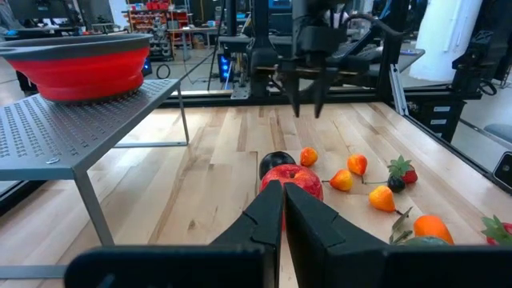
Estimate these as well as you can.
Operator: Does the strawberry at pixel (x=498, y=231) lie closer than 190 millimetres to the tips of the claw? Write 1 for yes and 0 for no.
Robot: 0
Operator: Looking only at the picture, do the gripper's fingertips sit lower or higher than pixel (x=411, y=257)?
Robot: higher
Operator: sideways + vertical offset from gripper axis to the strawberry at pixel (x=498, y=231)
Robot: right 282 millimetres, then down 148 millimetres
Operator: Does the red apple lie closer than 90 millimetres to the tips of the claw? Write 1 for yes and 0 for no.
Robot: 0
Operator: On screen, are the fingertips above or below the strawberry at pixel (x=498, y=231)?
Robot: above
